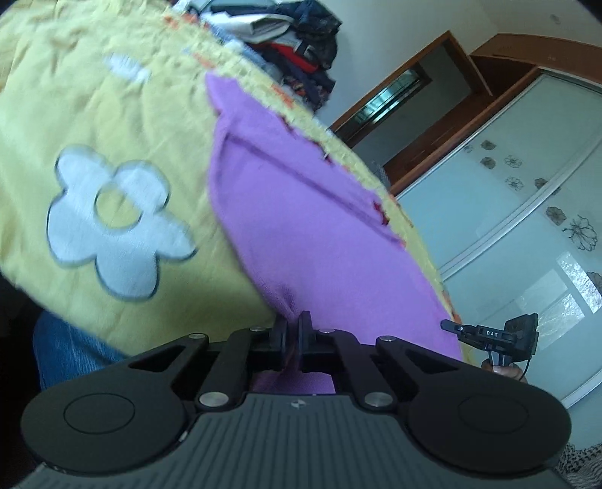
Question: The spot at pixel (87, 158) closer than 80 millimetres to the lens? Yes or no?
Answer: No.

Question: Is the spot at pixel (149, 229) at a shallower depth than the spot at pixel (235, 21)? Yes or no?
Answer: Yes.

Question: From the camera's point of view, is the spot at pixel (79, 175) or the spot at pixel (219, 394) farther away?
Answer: spot at pixel (79, 175)

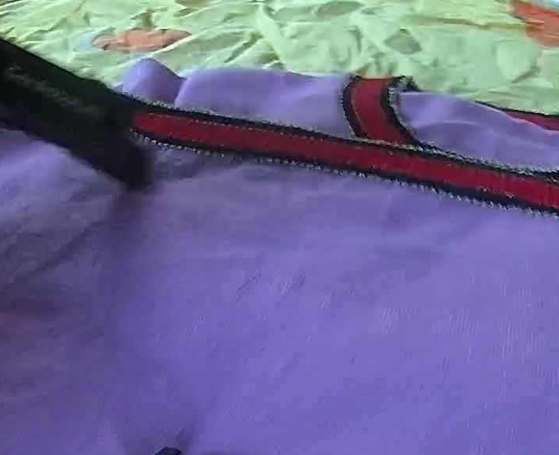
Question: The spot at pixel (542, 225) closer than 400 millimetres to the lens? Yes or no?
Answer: Yes.

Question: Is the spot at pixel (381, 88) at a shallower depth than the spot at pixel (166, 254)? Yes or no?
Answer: No.

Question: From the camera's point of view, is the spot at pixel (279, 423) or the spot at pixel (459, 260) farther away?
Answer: spot at pixel (459, 260)

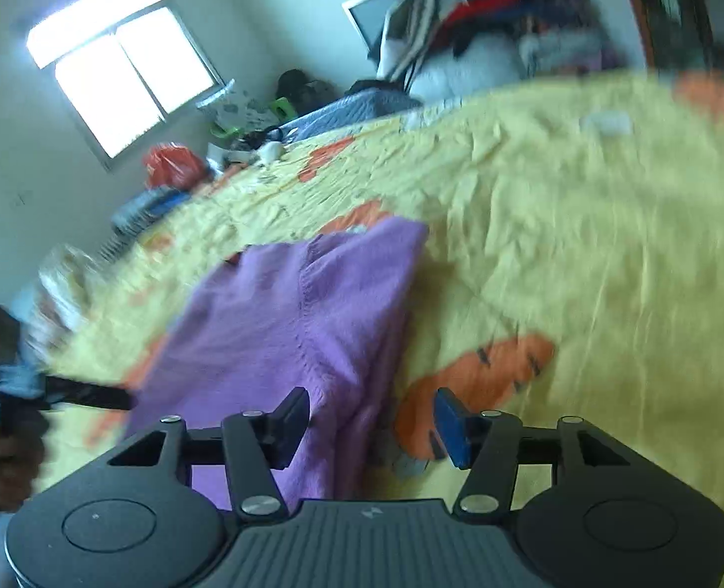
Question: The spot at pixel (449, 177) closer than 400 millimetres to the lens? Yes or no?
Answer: Yes.

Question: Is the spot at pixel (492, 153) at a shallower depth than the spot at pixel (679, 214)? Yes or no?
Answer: No.

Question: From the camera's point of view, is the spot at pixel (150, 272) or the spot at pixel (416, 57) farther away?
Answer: spot at pixel (416, 57)

